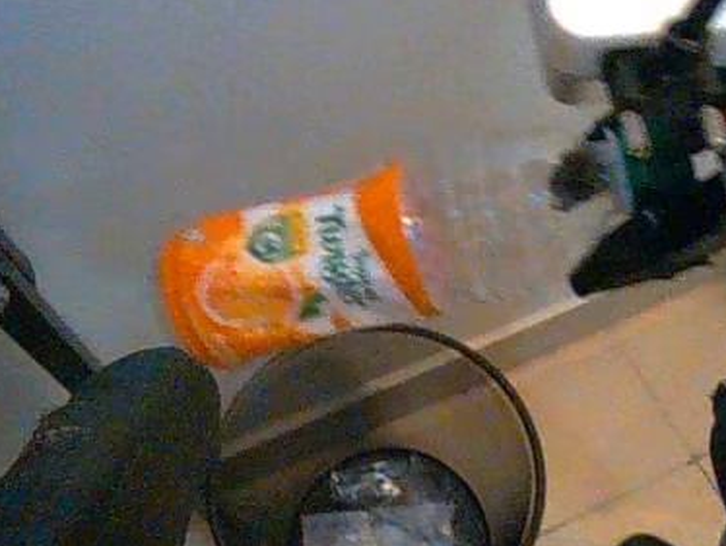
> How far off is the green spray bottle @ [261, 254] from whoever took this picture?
Not in view
> Where in the image do you see a bottle, and how far from the camera (in m)?
[301, 274], 0.274m
